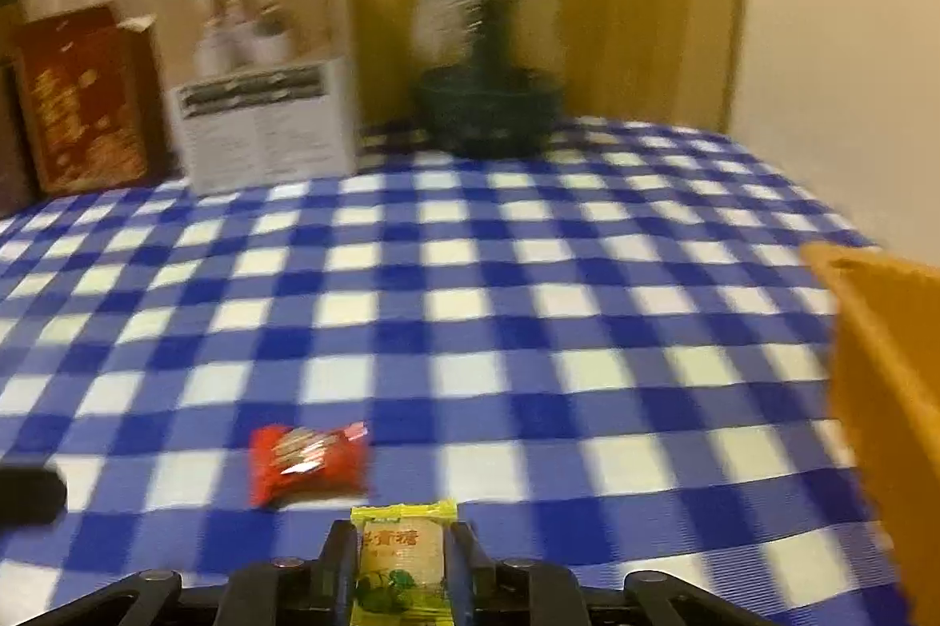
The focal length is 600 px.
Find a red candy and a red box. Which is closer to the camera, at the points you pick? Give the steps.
Red candy: at (308, 464), depth: about 20.0 cm
Red box: at (86, 105), depth: about 40.4 cm
Comparison: 20.0 < 40.4
Closer: red candy
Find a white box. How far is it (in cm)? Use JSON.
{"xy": [262, 81], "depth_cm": 37.9}
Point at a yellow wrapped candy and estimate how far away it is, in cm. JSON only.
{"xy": [402, 570], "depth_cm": 13.2}
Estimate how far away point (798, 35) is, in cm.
38.0
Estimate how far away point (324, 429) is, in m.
0.23
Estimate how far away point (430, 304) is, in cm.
29.4
